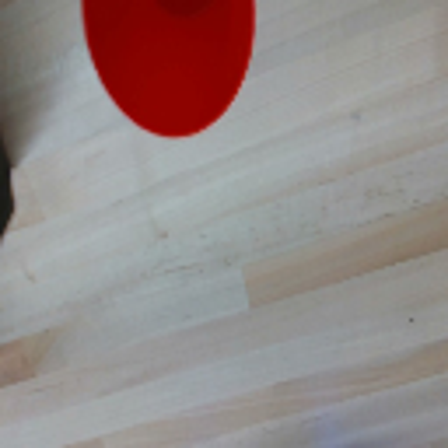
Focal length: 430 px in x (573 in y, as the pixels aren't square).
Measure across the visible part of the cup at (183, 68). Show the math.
Real size ~ 6.9 cm
Edges: (96, 68), (246, 68)
Size in the image = 246 - 96 = 150 px
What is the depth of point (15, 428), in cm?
41.9
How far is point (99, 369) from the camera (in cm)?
38.8
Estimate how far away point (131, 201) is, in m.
0.317
